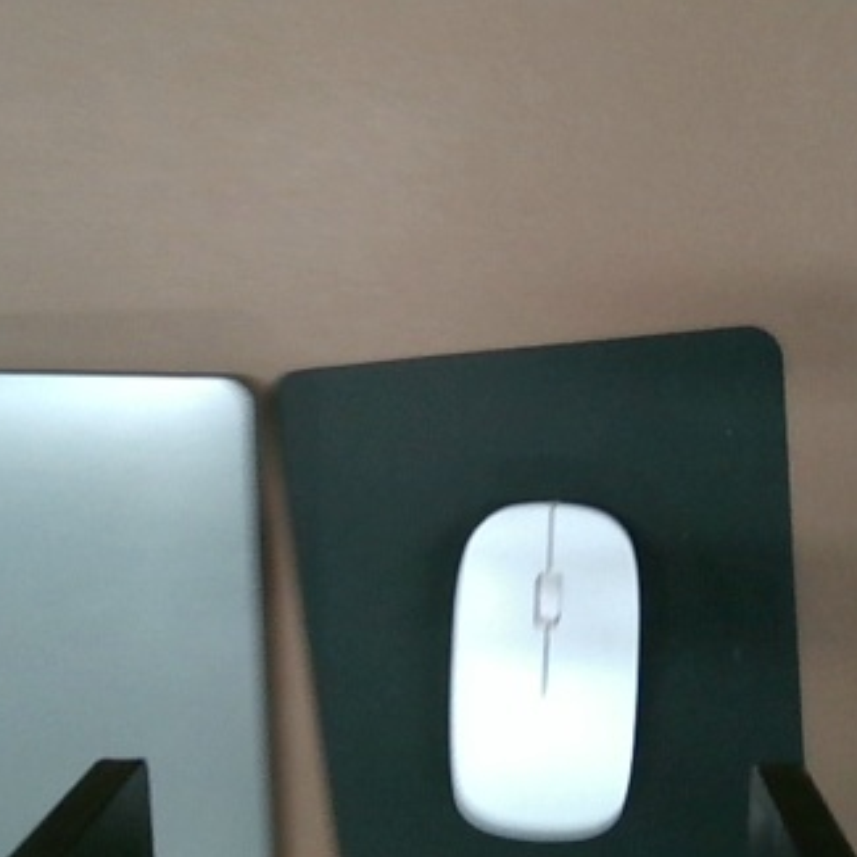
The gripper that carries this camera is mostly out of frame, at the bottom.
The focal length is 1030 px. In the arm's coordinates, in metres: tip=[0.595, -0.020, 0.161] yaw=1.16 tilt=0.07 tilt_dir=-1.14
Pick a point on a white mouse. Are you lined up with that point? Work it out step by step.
White mouse: pixel (549, 584)
Where the gripper would land: (506, 559)
Gap right in the picture ~ 0.013 m
Gap up in the picture ~ -0.008 m
Picture right, in the arm's axes = (cos(yaw), sin(yaw)) = (cos(1.16), sin(1.16)) = (0.399, 0.917)
Picture up, in the arm's axes = (-sin(yaw), cos(yaw)) = (-0.917, 0.399)
Move = gap right * picture right + gap up * picture up = 0.013 * (0.399, 0.917) + (-0.008) * (-0.917, 0.399) = (0.013, 0.009) m
Target = tip + move = (0.595, -0.020) + (0.013, 0.009) = (0.608, -0.011) m
Distance to move = sqrt(0.013**2 + 0.009**2) = 0.016 m
Lined up (within 0.02 m)? 0.016 < 0.02, so yes
